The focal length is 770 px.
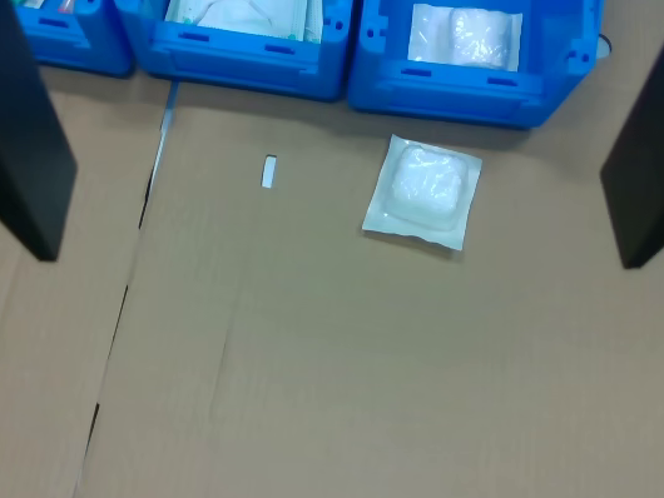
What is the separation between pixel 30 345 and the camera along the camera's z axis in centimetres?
50.8

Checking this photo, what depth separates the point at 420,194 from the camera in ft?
1.78

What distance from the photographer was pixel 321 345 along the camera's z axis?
0.53 metres

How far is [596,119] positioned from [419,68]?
0.16m

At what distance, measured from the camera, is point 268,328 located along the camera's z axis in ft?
1.73

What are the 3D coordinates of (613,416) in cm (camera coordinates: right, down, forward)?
(18.7, 11.2, 52.4)

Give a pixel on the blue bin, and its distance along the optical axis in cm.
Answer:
(476,90), 54.4 cm

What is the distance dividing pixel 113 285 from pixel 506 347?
0.27 m

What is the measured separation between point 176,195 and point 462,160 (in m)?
0.21

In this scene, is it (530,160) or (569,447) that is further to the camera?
(530,160)

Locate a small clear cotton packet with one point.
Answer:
(424,192)

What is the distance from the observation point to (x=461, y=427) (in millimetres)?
512

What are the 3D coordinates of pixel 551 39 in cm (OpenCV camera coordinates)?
(15.5, -14.8, 55.5)

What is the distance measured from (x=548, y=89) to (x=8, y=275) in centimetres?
38.9

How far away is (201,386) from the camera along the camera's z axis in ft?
1.67

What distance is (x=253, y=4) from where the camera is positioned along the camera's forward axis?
1.909 feet

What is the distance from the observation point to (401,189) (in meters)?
0.54

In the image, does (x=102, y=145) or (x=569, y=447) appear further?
(x=102, y=145)

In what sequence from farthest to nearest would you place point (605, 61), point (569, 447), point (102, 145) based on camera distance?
1. point (605, 61)
2. point (102, 145)
3. point (569, 447)
